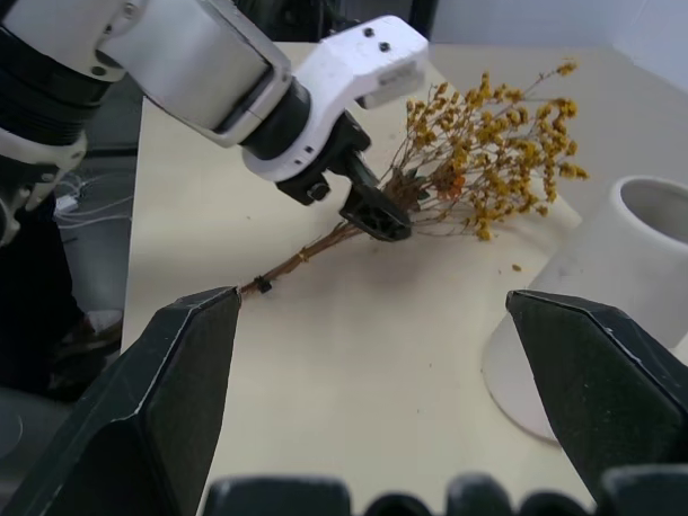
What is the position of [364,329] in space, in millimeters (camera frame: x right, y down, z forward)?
(14, 48, 301)

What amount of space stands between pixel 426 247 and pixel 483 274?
0.05 m

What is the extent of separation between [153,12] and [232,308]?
15.9 centimetres

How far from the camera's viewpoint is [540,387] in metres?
0.09

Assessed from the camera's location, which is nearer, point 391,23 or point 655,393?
point 655,393

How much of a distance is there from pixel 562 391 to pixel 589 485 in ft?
0.05

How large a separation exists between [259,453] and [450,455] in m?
0.10

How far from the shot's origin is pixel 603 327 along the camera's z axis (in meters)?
0.07

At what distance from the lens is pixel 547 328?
8.9 centimetres

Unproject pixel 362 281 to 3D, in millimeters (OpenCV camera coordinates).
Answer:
(14, 17, 330)

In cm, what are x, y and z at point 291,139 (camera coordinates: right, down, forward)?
(-2.9, -6.7, 24.9)

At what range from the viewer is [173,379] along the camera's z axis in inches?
2.54

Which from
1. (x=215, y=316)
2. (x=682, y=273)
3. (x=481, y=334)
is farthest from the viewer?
(x=481, y=334)

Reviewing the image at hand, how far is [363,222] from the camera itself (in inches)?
11.93

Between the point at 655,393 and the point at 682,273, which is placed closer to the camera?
the point at 655,393

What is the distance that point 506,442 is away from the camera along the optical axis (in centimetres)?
25.5

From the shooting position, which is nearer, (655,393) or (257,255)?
(655,393)

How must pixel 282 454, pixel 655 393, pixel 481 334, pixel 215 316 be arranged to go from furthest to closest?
pixel 481 334
pixel 282 454
pixel 215 316
pixel 655 393

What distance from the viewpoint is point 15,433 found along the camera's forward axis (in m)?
0.27

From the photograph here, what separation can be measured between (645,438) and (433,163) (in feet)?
1.22

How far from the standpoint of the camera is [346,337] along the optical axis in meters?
0.29

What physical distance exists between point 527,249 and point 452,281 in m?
0.09

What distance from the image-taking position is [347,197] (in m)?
0.30
